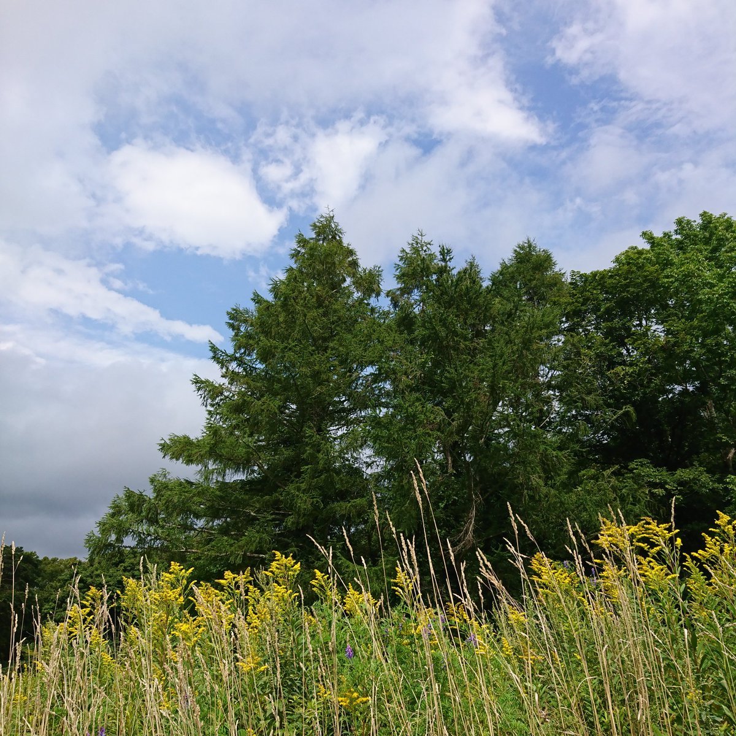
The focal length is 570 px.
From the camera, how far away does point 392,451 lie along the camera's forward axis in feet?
39.1

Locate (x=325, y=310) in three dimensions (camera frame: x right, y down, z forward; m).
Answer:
(-1.28, -1.73, 17.16)

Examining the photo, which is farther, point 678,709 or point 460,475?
point 460,475

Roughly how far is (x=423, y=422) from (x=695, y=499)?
928cm

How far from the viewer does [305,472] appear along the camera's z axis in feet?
44.0

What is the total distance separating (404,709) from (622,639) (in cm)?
91

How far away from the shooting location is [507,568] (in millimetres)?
13062

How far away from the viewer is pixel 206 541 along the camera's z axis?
14.8 m

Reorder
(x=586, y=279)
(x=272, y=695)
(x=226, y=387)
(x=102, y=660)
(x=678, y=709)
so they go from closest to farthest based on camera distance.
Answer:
(x=678, y=709) < (x=272, y=695) < (x=102, y=660) < (x=226, y=387) < (x=586, y=279)

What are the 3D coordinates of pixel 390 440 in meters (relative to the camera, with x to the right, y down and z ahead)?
(0.46, 1.50, 11.82)

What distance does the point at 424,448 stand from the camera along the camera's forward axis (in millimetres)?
11844

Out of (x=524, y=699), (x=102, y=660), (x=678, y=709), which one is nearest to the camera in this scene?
(x=524, y=699)

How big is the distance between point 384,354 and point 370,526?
400 cm

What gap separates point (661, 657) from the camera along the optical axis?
7.17ft

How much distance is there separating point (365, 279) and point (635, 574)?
55.0 feet

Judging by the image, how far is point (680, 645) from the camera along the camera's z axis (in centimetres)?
275

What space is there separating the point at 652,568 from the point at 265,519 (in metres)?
11.2

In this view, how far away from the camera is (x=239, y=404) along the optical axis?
1462cm

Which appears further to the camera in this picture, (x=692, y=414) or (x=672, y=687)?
(x=692, y=414)

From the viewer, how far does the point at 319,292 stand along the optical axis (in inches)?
682

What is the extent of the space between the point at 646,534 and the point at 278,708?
2266 millimetres

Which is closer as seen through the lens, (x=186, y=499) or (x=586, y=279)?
(x=186, y=499)

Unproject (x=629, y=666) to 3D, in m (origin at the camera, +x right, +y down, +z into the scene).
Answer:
(1.08, 1.23, 2.37)
